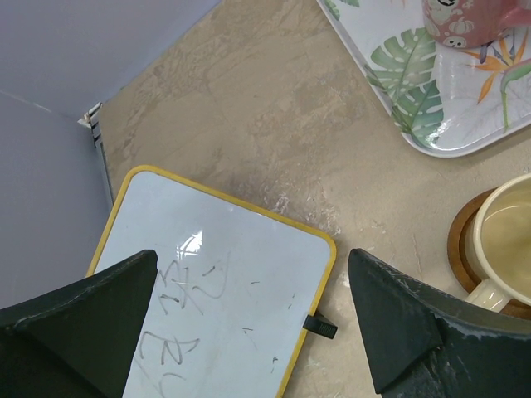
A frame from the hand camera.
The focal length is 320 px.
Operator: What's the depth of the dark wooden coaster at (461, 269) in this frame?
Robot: 0.270 m
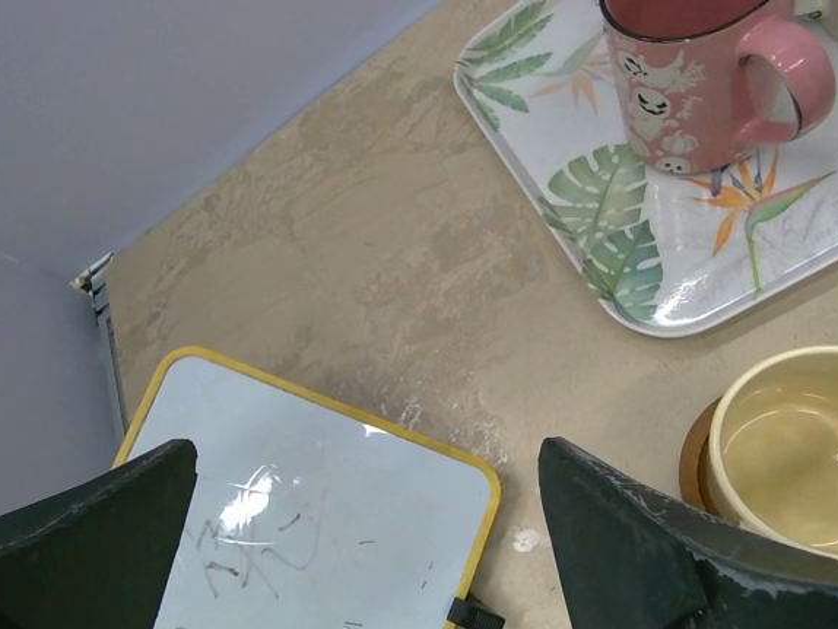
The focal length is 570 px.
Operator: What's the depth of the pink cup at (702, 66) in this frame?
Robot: 0.270 m
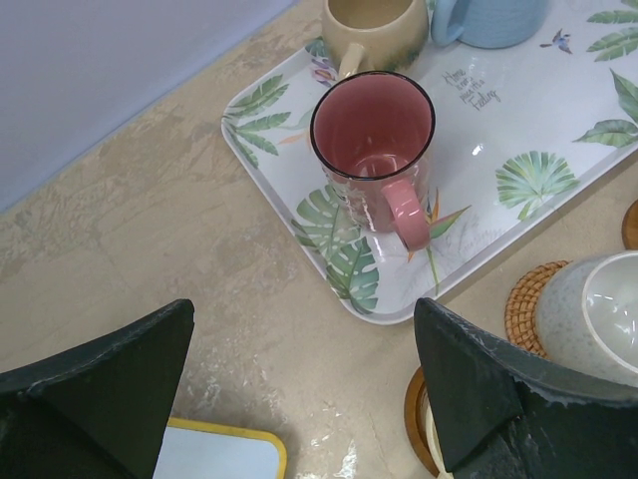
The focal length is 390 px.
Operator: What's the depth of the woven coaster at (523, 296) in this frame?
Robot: 0.326 m
